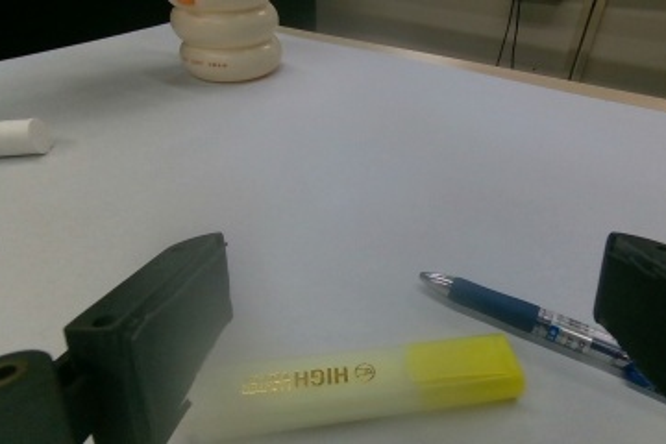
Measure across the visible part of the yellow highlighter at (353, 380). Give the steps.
Real size ~ 2.2 cm
Endpoints: (349, 353), (359, 418)
Apparent size = sqrt((359 - 349)**2 + (418 - 353)**2) = 66 px
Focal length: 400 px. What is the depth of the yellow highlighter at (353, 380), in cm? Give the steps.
Depth = focal length * real size / apparent size = 400 * 2.2 / 66 = 13.3 cm
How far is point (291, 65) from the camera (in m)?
0.439
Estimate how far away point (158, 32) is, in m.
0.543
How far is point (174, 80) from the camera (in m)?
0.403
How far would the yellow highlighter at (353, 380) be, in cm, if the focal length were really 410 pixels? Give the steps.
Depth = focal length * real size / apparent size = 410 * 2.2 / 66 = 13.7 cm
